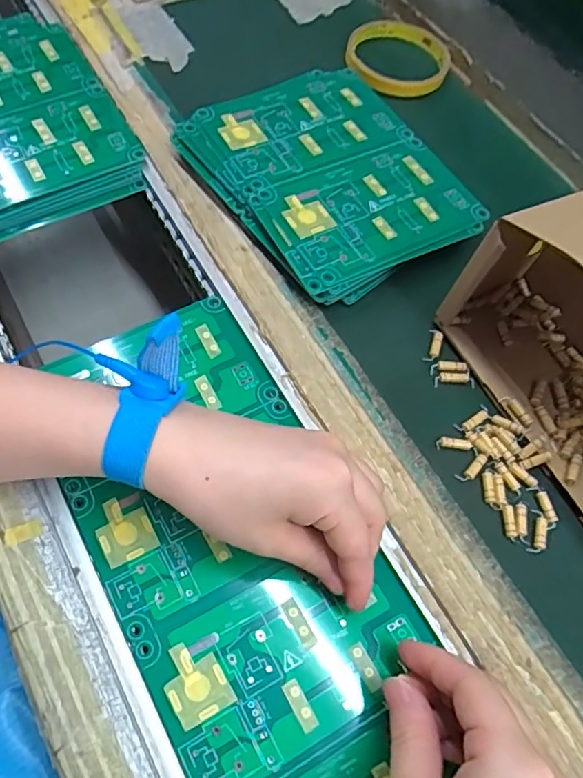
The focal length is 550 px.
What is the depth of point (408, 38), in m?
0.45
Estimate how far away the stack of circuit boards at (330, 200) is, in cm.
38.0
